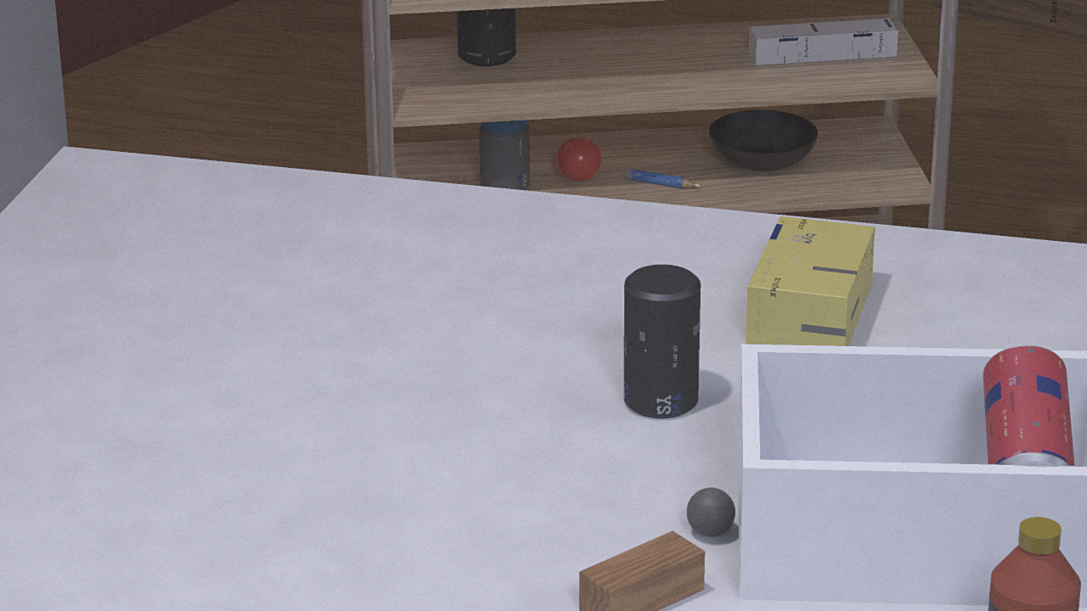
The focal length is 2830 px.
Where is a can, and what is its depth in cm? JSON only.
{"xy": [1027, 408], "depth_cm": 218.6}
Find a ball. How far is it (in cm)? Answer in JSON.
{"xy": [711, 512], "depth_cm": 227.2}
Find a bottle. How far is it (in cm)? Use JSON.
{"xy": [1035, 573], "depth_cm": 202.3}
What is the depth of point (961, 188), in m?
4.348
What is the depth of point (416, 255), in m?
2.755
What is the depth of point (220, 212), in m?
2.845
